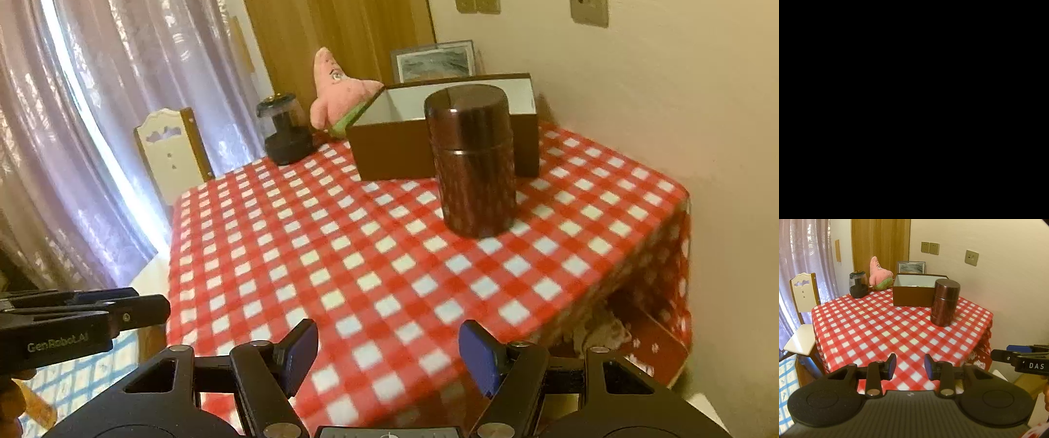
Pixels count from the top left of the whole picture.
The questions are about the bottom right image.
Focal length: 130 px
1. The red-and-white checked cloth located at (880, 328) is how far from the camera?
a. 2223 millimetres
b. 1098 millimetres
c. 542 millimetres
c. 542 millimetres
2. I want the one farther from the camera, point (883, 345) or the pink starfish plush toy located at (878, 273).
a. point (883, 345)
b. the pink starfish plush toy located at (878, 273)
b. the pink starfish plush toy located at (878, 273)
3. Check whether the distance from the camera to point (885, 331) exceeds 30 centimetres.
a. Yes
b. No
a. Yes
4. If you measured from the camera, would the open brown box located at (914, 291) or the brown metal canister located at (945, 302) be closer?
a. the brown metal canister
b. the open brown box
a. the brown metal canister
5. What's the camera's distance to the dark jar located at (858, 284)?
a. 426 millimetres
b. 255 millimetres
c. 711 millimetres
c. 711 millimetres
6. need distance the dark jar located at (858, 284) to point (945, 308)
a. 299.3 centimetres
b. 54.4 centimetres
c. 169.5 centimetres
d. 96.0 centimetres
b. 54.4 centimetres
